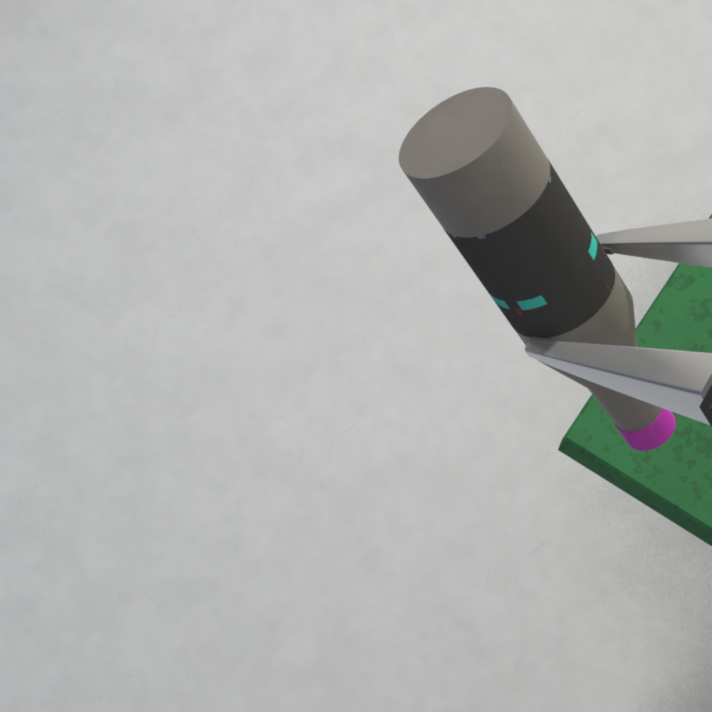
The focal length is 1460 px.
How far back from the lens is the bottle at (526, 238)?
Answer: It's roughly 68.6 centimetres from the lens.
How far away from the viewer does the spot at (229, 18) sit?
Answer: 219.6 centimetres or so.
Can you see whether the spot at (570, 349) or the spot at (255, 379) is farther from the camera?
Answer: The more distant is the spot at (255, 379).
